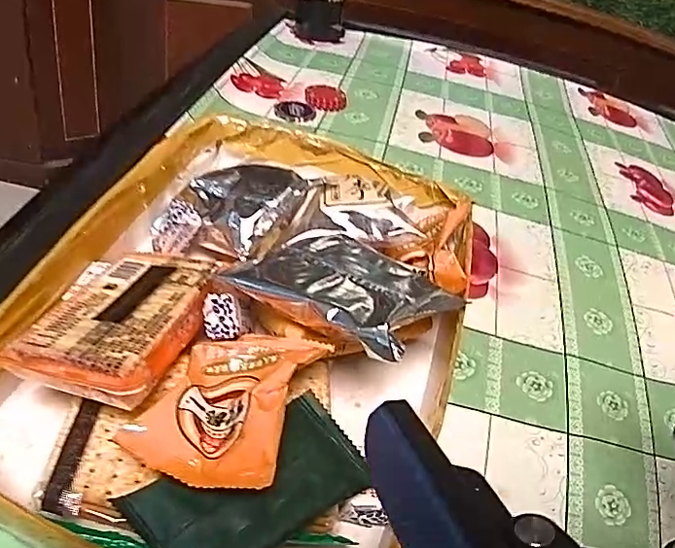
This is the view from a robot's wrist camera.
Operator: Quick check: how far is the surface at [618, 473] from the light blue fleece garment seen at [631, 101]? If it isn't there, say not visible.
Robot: not visible
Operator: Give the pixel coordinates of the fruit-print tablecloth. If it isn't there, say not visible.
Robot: [588, 310]
